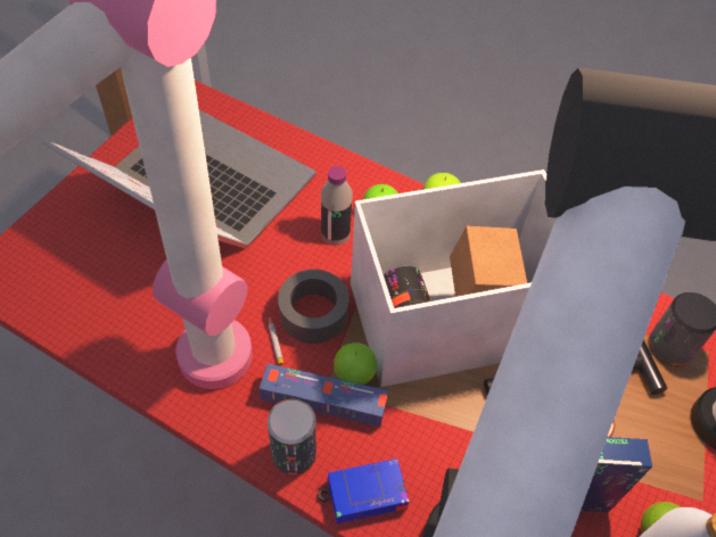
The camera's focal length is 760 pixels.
Checking the point at <657, 354> against the point at <365, 91>, the one with less depth is the point at <657, 354>.
From the viewpoint of this photo, the box at <324, 394> is 1149 mm away.
Of the point at <40, 59> and the can at <684, 328>, the more remote from the camera is the can at <684, 328>.
The estimated distance from the can at <684, 328> to the point at <657, 354> is 94 mm.
The distance between the camera and the point at <348, 402> comes out to 1143 mm.
Measured from the camera, the point at <303, 317> is 1214 mm away.
The distance between the lens and the point at <367, 295> is 1174 mm.
